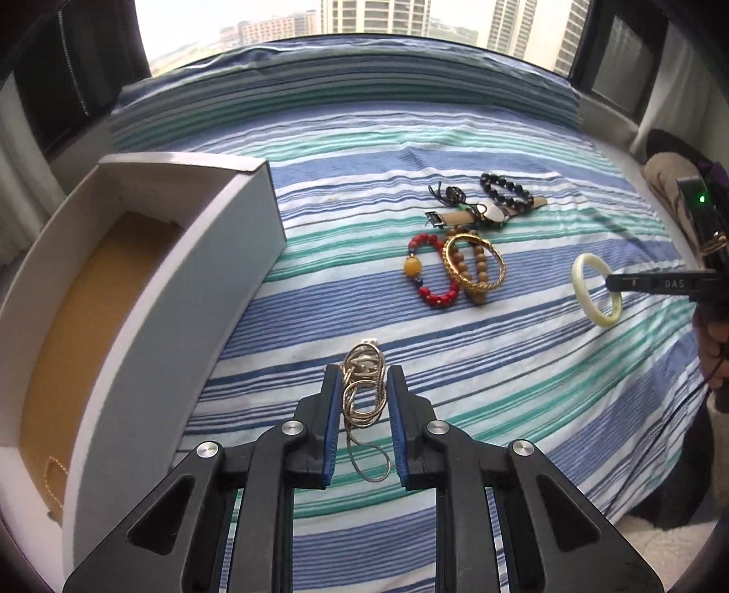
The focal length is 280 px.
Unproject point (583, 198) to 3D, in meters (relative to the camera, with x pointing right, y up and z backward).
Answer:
(0.365, 0.170, -0.334)

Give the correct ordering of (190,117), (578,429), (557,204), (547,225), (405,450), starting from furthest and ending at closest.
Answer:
(190,117) → (557,204) → (547,225) → (578,429) → (405,450)

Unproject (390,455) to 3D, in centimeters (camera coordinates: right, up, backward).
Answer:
(2.1, -11.1, -18.3)

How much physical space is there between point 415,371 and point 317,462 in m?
0.158

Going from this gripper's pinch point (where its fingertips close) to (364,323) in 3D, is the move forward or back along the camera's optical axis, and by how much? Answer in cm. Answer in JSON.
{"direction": "forward", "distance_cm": 10.2}

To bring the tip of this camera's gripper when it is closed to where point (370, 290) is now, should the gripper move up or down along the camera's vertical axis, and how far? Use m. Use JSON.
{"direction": "up", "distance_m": 0.045}

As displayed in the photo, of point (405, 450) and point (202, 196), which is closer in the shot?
point (405, 450)

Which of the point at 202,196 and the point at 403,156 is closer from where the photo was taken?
the point at 202,196

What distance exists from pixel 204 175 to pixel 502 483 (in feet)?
0.869

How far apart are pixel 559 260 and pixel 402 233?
19.8 cm

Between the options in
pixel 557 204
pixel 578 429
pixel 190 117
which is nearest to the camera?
pixel 578 429

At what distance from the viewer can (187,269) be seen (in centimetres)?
14.7

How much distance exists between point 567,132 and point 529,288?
62.5 cm

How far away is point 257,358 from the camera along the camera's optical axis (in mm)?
212

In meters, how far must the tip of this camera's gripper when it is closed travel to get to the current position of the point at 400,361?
0.092

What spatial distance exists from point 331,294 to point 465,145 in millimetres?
342

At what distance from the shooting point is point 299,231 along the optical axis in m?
0.278

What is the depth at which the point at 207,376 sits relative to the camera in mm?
200

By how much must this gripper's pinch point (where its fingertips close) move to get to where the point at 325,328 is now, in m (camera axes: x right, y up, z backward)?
(-0.029, 0.013, -0.098)

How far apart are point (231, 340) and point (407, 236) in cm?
19.6

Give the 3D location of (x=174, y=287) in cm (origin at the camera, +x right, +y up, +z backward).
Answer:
(-11.0, 0.9, -14.0)

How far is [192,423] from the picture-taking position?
0.601 feet

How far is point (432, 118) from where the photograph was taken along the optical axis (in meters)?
0.424

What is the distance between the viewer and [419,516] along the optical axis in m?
0.158

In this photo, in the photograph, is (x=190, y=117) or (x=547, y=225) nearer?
(x=547, y=225)

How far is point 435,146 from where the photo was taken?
1.202 feet

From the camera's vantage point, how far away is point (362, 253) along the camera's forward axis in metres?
0.266
